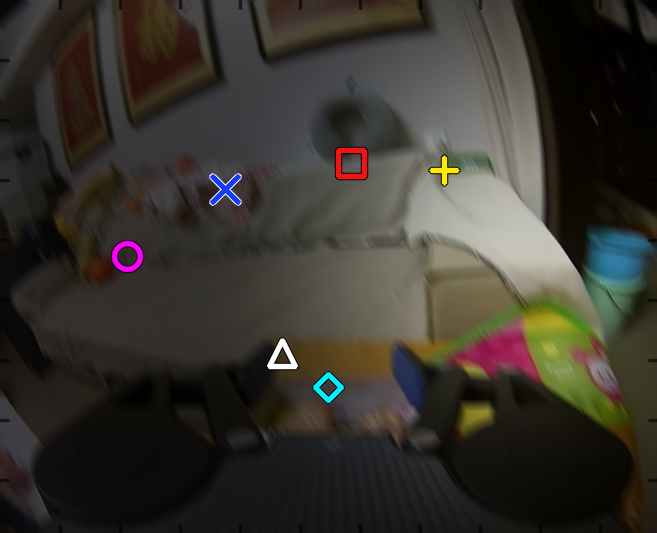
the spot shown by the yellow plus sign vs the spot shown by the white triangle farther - The spot shown by the yellow plus sign.
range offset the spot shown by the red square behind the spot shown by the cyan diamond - 647 mm.
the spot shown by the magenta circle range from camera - 1442 mm.
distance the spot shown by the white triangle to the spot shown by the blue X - 822 mm.
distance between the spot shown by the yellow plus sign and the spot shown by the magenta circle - 1618 mm.
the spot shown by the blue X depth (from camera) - 1101 mm.
